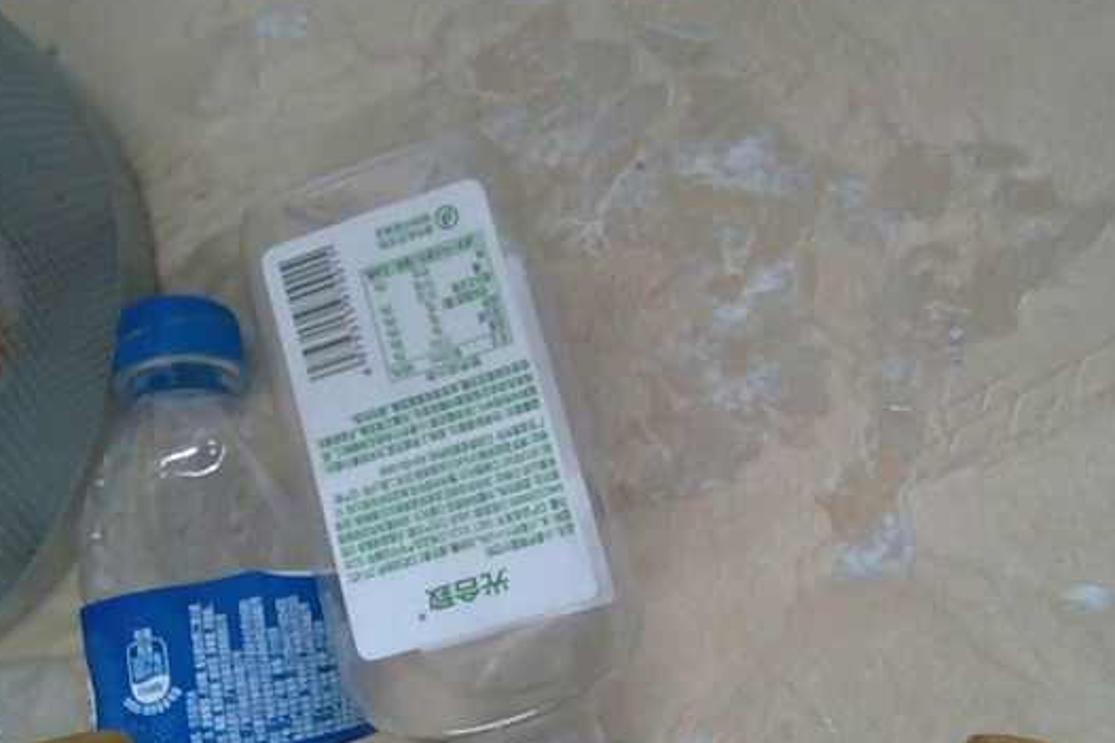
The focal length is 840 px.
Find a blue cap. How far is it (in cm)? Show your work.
Pixel: (166, 324)
Edge pixels: (117, 334), (237, 326)
Span in the image = √((237 - 117)² + (334 - 326)²) = 120 px
True span ≈ 2.9 cm
Depth = focal length × true span / span in the image = 840 × 2.9 / 120 = 20.3 cm
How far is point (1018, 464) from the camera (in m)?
0.194
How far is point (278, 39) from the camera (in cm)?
23.5
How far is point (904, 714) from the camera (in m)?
0.194
